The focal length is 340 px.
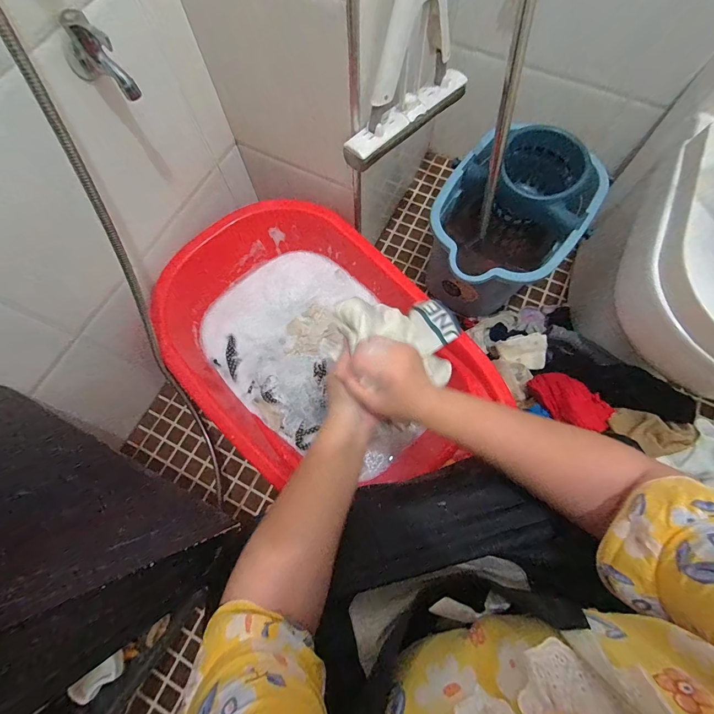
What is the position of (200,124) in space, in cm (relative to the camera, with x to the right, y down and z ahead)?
(-30.4, -45.2, 65.1)

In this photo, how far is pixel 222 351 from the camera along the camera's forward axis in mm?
781

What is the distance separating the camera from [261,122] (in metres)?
0.691

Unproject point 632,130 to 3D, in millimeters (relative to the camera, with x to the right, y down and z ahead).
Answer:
(649, -534, 790)

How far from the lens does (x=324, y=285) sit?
2.705 ft

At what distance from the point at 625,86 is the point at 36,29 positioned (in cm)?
111.7

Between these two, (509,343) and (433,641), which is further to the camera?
(509,343)

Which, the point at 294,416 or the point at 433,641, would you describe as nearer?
the point at 433,641

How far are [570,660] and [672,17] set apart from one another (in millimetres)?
1054

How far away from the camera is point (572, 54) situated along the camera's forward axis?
2.736ft

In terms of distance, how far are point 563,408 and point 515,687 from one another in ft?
1.550

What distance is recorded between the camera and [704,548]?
0.749 ft

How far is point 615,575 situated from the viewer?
0.271 meters

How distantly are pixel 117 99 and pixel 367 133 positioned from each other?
1.263ft

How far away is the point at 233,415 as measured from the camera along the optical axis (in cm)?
70.1

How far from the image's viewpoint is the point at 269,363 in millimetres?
782

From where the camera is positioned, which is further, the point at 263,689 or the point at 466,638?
the point at 466,638

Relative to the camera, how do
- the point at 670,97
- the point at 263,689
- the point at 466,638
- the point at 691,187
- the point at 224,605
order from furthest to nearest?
the point at 670,97
the point at 691,187
the point at 224,605
the point at 466,638
the point at 263,689

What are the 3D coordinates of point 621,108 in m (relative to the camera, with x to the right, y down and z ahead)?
(0.615, -0.579, 0.782)

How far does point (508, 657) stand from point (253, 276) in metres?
0.807

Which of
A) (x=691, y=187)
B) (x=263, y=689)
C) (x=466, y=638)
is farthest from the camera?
(x=691, y=187)

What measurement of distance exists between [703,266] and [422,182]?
802mm

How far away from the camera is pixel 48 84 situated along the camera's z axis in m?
0.424
